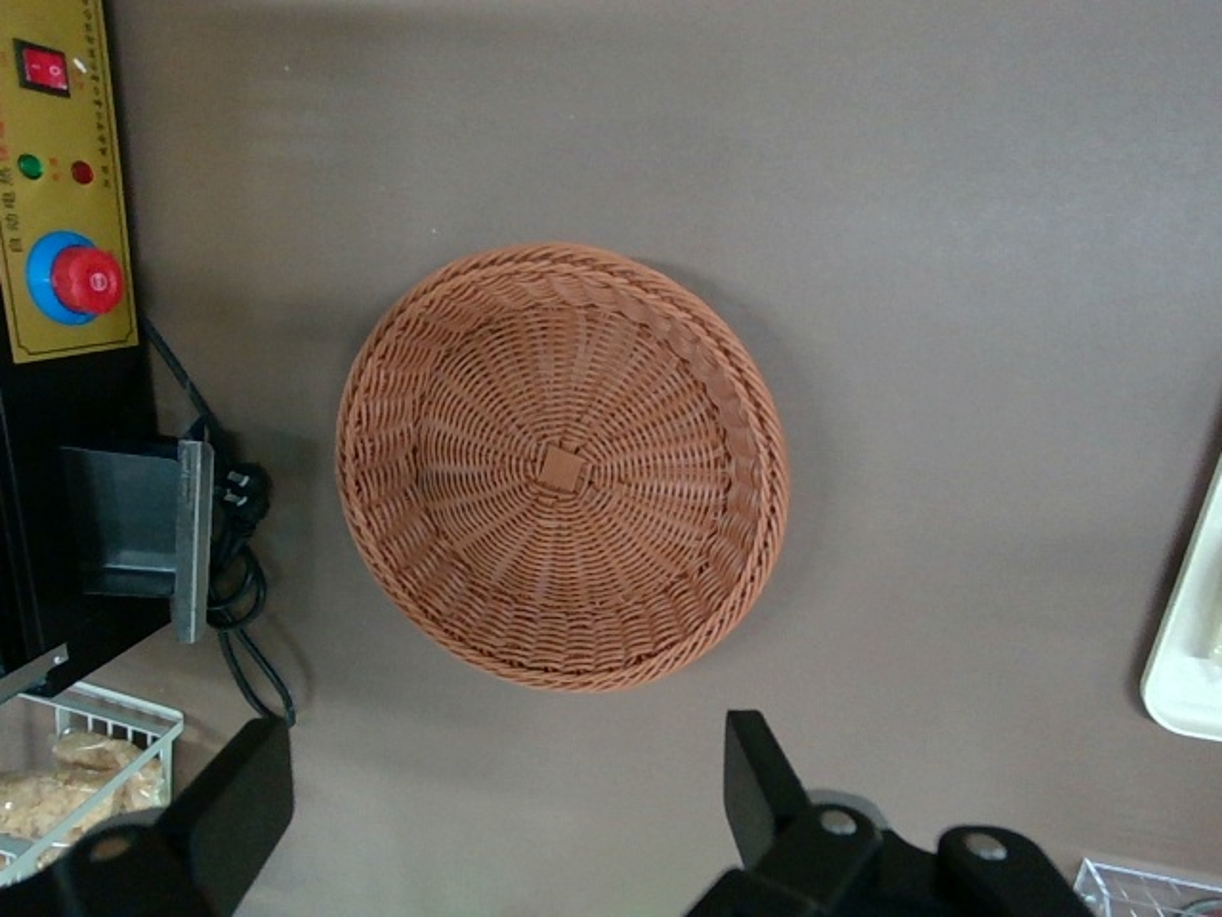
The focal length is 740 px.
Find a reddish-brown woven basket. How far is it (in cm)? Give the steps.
Position in the image: (562, 459)
Edges: (338, 468), (787, 468)
Span in the image = 787 - 338 = 449 px
Physical span ≈ 28.7 cm
Depth = focal length · physical span / span in the image = 740 · 28.7 / 449 = 47.3 cm
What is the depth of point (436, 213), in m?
0.48
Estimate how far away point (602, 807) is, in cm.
59.9
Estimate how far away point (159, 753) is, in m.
0.63
